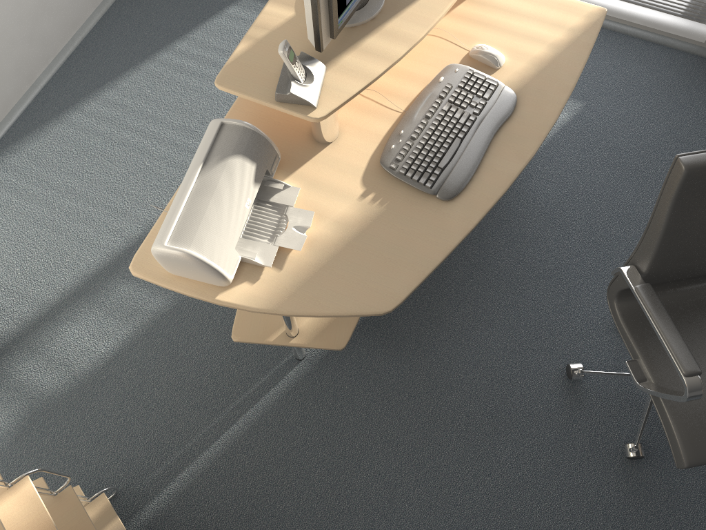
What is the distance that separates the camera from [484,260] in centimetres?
246

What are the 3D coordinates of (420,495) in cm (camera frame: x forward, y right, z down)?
(209, 23, 79)

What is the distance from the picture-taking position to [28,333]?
2.36 m

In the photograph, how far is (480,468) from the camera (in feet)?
6.98

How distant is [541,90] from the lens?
1903 mm

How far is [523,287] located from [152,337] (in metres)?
1.46

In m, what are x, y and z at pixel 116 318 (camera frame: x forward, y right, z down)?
(2.38, -0.92, 0.21)

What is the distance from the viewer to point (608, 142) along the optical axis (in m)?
2.70

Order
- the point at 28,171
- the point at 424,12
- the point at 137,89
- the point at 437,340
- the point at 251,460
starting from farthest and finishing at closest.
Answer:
the point at 137,89
the point at 28,171
the point at 437,340
the point at 251,460
the point at 424,12

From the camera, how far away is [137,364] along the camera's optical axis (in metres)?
2.31

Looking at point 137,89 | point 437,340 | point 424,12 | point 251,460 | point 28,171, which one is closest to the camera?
point 424,12

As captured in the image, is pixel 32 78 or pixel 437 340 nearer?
pixel 437 340

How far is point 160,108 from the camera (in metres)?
2.82

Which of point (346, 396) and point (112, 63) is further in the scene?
point (112, 63)

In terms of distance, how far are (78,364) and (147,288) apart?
380mm

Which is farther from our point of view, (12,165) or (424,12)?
(12,165)

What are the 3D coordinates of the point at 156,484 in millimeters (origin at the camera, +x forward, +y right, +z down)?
(2122, -681, 762)

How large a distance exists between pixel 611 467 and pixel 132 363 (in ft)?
5.80

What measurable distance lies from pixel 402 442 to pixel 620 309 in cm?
86

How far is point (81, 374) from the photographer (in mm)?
2293

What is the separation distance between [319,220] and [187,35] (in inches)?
70.3

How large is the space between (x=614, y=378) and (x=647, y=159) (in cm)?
102

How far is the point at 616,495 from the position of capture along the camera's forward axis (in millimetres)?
2083
